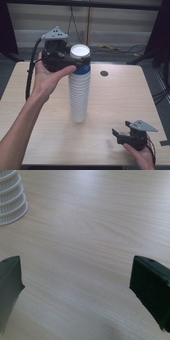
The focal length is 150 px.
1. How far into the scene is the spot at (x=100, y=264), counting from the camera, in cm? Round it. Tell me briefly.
Around 17 cm.
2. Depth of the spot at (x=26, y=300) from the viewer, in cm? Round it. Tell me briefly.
It's about 14 cm away.
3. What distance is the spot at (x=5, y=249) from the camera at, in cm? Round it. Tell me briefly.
18 cm, roughly.
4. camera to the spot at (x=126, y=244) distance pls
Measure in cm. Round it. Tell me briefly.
Estimated at 19 cm.
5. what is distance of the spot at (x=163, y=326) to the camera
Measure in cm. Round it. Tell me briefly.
Maybe 8 cm.
